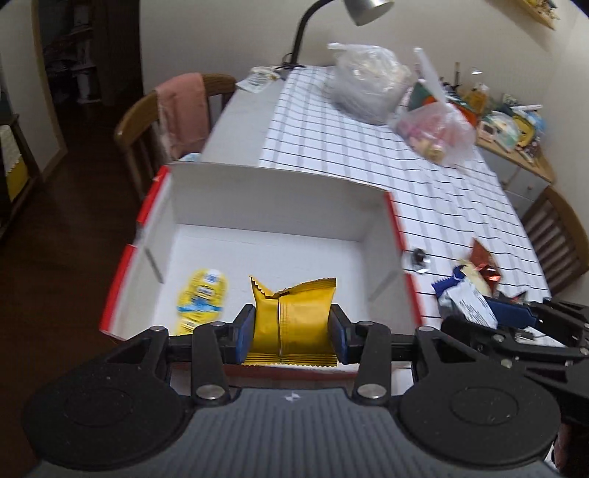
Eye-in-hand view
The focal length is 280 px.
### Estimate the camera's range to pixel x=78, y=110.
A: 51.3 cm
B: 122.3 cm
C: 79.2 cm
D: 189.0 cm
D: 189.0 cm

### Of pixel x=113, y=259 and the yellow snack packet at x=294, y=320, which one is farther from the camera?
A: the yellow snack packet at x=294, y=320
B: pixel x=113, y=259
B: pixel x=113, y=259

### What is the depth value of the red box at x=279, y=206?
A: 135.6 cm
B: 266.9 cm
C: 35.0 cm
D: 68.9 cm
C: 35.0 cm

### Work out which of pixel x=296, y=385 and pixel x=120, y=221 is closer to the camera.
A: pixel x=120, y=221
B: pixel x=296, y=385
B: pixel x=296, y=385

### Is pixel x=75, y=219 further back in the scene than pixel x=205, y=363?
A: No
B: Yes
B: Yes

### What is the distance between the yellow snack packet at x=294, y=320 and the red box at x=279, y=206, measured point to point?
A: 46.6 cm
B: 32.8 cm
C: 23.0 cm
C: 23.0 cm

### Find the distance between pixel x=169, y=49 and the camera.
A: 132.4 cm
B: 79.0 cm
C: 221.8 cm
B: 79.0 cm

### What distance separates pixel x=296, y=385 from pixel x=113, y=259?
A: 71.3 cm
B: 116.7 cm
C: 191.1 cm
D: 312.6 cm
B: 116.7 cm

